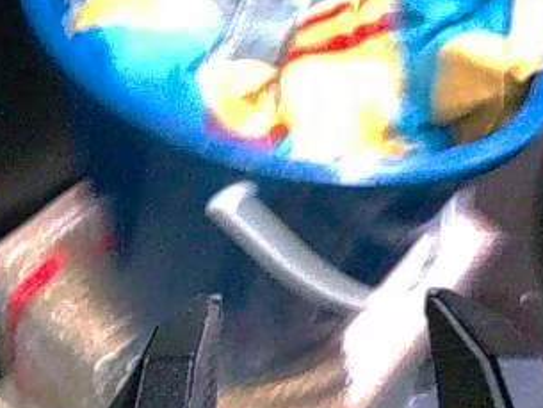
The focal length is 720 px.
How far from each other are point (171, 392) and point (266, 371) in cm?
45.4

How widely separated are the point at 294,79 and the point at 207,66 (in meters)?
0.086

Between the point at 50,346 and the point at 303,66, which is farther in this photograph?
the point at 50,346

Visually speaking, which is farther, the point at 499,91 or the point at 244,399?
the point at 244,399

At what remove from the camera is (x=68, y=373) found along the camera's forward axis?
1.890 feet

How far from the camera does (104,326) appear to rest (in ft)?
1.865

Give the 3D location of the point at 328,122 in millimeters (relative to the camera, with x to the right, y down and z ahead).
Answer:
(34, -49, 444)

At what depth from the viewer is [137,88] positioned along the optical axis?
0.383 metres

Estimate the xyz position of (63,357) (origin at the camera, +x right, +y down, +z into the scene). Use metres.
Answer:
(-0.168, 0.123, 0.573)

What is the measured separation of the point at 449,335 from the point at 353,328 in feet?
1.712

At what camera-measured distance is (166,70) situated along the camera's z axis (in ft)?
1.274

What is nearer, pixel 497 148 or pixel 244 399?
pixel 497 148

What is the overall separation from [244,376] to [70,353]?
0.141 metres

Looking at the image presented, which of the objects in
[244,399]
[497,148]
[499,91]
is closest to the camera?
[497,148]

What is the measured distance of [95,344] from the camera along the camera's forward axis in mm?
559

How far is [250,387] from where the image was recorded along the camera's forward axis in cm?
55.3

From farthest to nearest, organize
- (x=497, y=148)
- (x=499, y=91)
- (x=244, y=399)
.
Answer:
(x=244, y=399) > (x=499, y=91) > (x=497, y=148)

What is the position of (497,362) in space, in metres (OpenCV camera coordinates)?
(0.027, 0.019, 0.086)

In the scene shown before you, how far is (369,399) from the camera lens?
592mm

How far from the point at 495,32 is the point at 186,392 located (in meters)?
0.387

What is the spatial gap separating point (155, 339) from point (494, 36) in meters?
0.370

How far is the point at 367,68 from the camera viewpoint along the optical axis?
46.4cm

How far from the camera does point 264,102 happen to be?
0.407m
